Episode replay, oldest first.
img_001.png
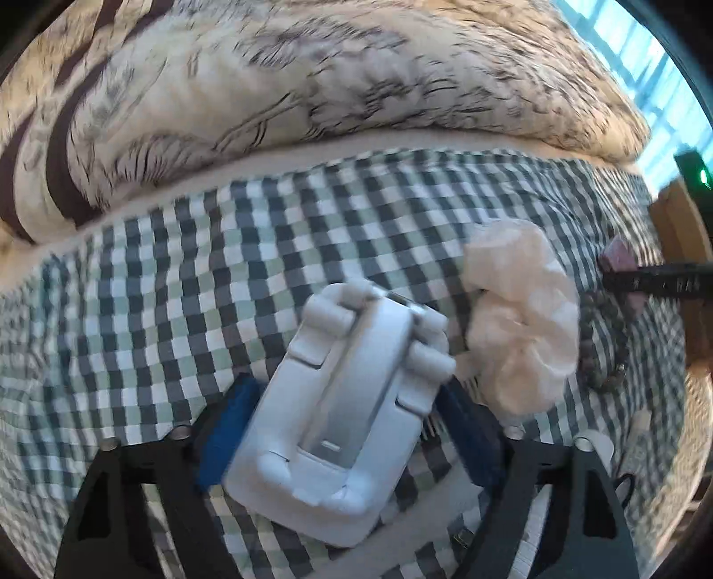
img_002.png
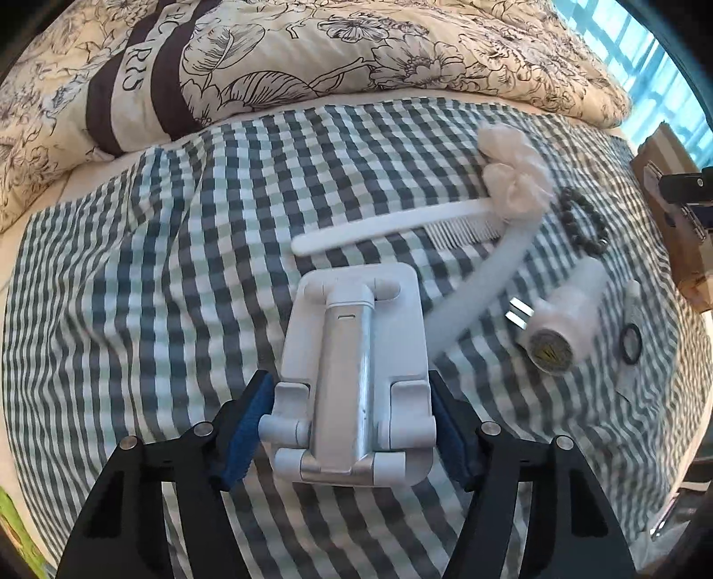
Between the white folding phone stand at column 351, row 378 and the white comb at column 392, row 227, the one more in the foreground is the white folding phone stand.
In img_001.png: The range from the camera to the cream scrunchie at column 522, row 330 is 9.5 cm.
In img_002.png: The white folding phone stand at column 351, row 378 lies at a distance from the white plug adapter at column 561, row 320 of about 11.4 cm.
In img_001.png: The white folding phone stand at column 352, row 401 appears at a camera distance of 8.5 cm.
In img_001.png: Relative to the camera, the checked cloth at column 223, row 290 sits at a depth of 12.2 cm.
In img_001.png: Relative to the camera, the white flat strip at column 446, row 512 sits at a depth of 9.0 cm.
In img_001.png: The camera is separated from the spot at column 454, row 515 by 9.0 cm.
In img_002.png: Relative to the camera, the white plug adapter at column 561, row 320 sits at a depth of 11.2 cm.
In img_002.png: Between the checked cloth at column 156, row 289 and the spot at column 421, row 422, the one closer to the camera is the spot at column 421, row 422.
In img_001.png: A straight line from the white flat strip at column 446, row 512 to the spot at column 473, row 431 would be 5.7 cm long.
